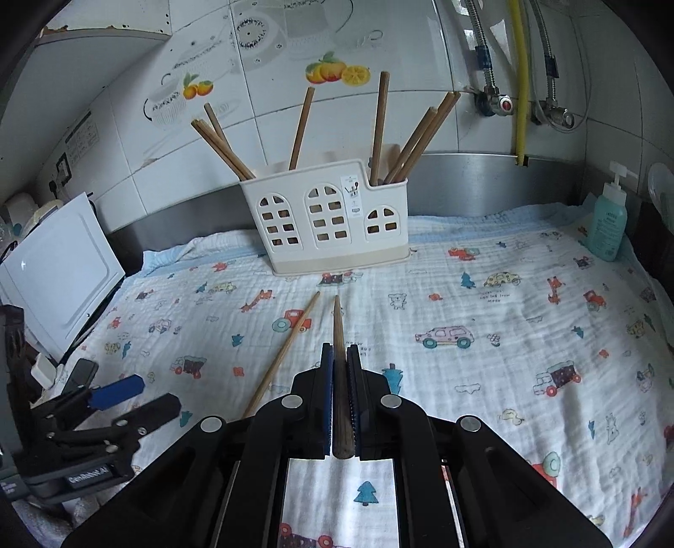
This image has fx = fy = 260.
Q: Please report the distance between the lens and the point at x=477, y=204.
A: Looks like 39.0 cm.
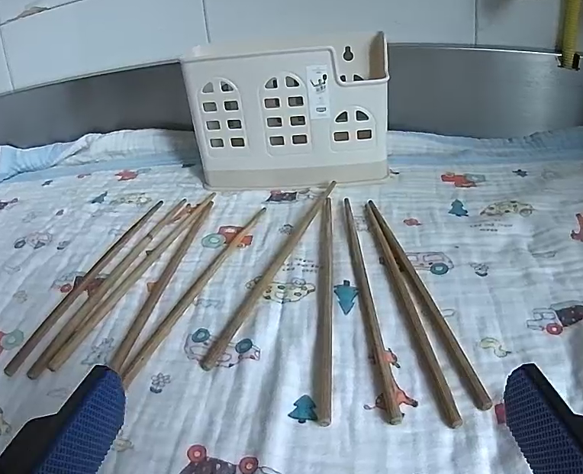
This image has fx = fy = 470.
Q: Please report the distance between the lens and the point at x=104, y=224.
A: Looks like 44.3 cm.
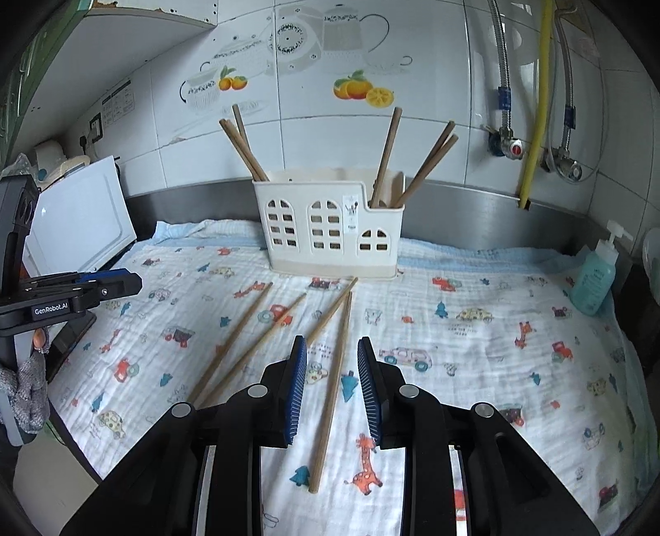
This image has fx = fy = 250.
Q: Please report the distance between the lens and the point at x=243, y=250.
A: Looks like 44.1 cm.
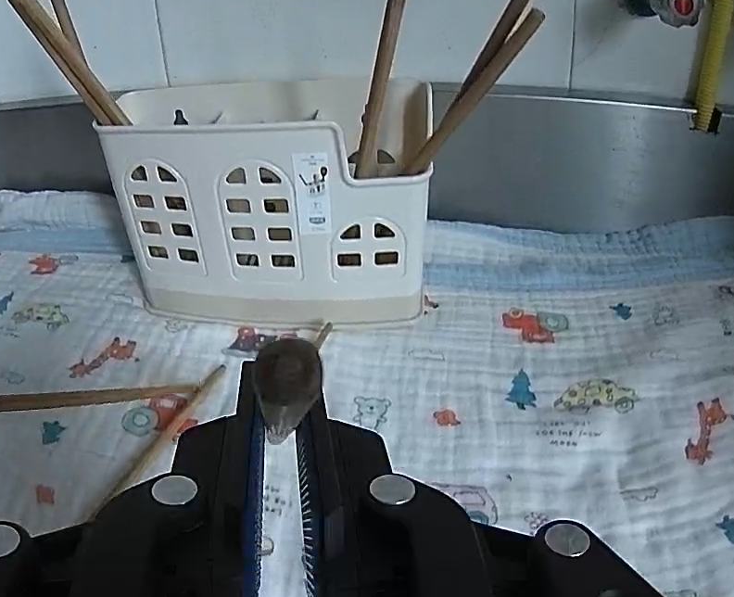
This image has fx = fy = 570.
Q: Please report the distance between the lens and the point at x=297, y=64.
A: Looks like 41.7 cm.
